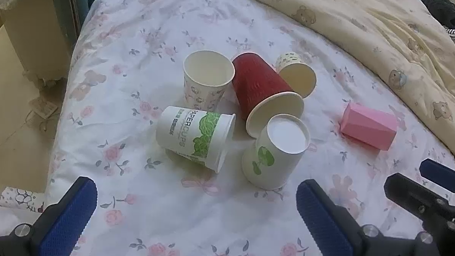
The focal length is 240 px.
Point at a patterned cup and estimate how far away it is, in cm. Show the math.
Location: (206, 80)
Endpoints: (183, 81), (231, 81)
Span in pixels = 231 - 183 = 48 px
Physical span ≈ 6.2 cm
Depth = focal length · physical span / span in pixels = 240 · 6.2 / 48 = 31.0 cm
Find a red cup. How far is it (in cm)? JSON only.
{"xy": [261, 93], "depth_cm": 28.9}
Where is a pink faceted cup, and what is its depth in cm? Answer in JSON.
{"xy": [368, 125], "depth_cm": 30.8}
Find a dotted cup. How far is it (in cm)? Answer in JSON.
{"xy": [296, 74], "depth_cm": 35.3}
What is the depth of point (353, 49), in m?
0.467
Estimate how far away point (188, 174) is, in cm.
28.0
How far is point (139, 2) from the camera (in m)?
0.526
